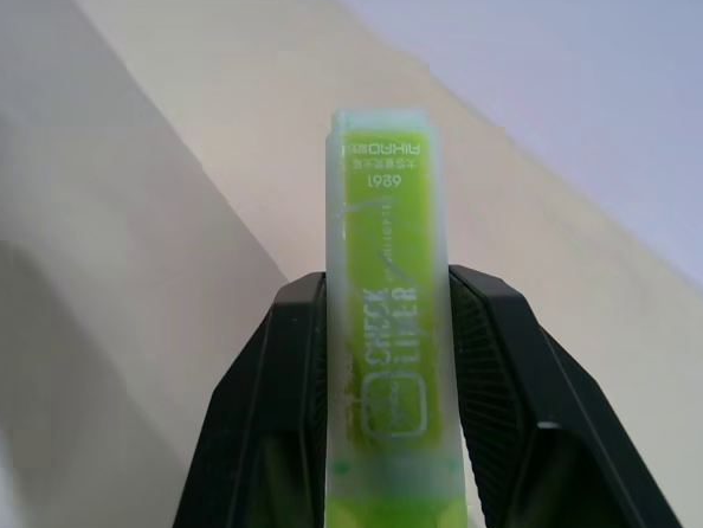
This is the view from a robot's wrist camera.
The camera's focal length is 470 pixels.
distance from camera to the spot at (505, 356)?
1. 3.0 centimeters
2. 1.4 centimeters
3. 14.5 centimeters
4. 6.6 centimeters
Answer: 4.
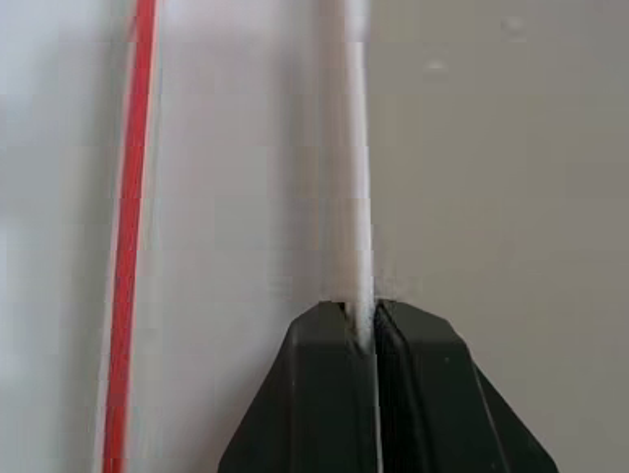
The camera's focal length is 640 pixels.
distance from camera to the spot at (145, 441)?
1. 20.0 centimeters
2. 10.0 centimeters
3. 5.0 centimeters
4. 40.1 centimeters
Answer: 2.
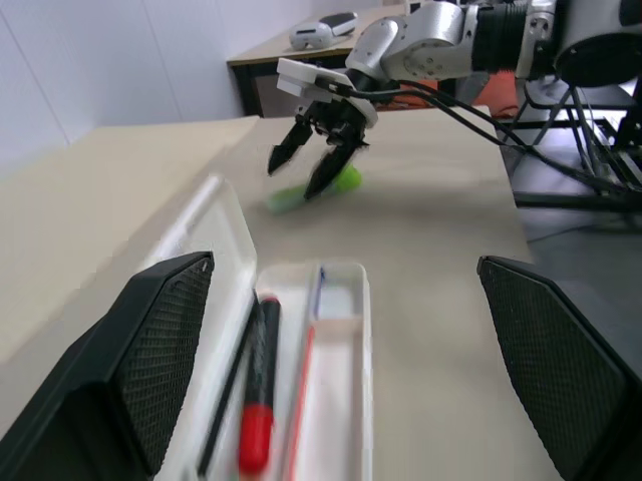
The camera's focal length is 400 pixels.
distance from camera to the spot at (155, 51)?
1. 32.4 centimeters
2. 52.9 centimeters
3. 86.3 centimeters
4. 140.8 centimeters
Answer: 3.
